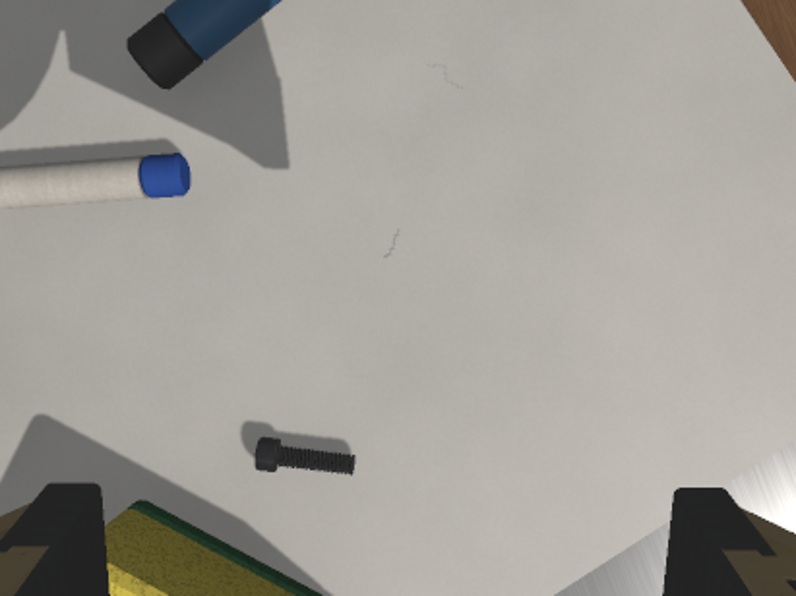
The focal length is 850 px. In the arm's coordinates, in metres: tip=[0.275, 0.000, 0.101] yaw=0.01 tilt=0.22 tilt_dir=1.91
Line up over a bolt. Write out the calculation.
Bolt: pixel (299, 457)
Going straight down, the gripper lands at: (423, 394)
Gap right in the image ≈ -0.028 m
Gap up in the image ≈ -0.015 m
Image right, in the arm's axes = (cos(yaw), sin(yaw)) = (cos(0.01), sin(0.01)) = (1.000, 0.010)
Image up, in the arm's axes = (-sin(yaw), cos(yaw)) = (-0.010, 1.000)
Move = gap right · image right + gap up · image up = -0.028 · (1.000, 0.010) + (-0.015) · (-0.010, 1.000) = (-0.028, -0.015) m
Goal = tip + move = (0.275, 0.000) + (-0.028, -0.015) = (0.247, -0.015) m
Length of the move = √((-0.028)² + (-0.015)²) = 0.032 m
Lined up already (within 0.02 m)? 0.032 ≥ 0.02, so no
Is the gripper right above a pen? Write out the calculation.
Pen: pixel (12, 186)
Going straight down, the gripper lands at: (423, 394)
Gap right in the image ≈ -0.093 m
Gap up in the image ≈ 0.046 m
Image right, in the arm's axes = (cos(yaw), sin(yaw)) = (cos(0.01), sin(0.01)) = (1.000, 0.010)
Image up, in the arm's axes = (-sin(yaw), cos(yaw)) = (-0.010, 1.000)
Move = gap right · image right + gap up · image up = -0.093 · (1.000, 0.010) + 0.046 · (-0.010, 1.000) = (-0.093, 0.045) m
Goal = tip + move = (0.275, 0.000) + (-0.093, 0.045) = (0.182, 0.045) m
Length of the move = √((-0.093)² + 0.045²) = 0.103 m
Lined up (within 0.02 m)? 0.103 ≥ 0.02, so no
